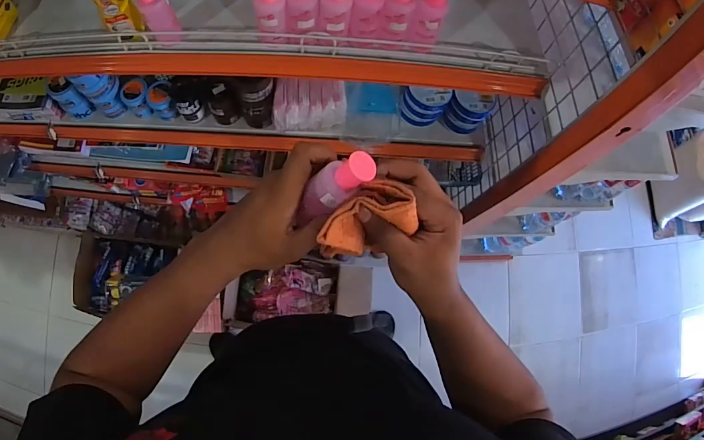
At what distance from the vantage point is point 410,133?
0.715 metres

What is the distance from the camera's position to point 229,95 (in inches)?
25.07

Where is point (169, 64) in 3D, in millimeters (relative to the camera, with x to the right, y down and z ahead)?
(-274, -232, 546)

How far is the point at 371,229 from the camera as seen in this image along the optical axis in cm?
35.5

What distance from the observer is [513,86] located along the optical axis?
51.5cm

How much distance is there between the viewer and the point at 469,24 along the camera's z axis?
50.9 cm

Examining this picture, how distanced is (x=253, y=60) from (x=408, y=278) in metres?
0.367

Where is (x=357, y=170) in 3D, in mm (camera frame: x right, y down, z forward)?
(4, -38, 316)

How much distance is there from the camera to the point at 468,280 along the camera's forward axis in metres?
1.670

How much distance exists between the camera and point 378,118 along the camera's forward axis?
72.7cm

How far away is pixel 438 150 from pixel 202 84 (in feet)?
1.432

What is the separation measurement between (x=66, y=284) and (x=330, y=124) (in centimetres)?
152.2

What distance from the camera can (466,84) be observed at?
0.532 meters

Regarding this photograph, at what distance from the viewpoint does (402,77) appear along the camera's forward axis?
533mm

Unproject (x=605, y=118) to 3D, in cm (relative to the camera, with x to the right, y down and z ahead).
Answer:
(32.0, -11.0, 43.1)
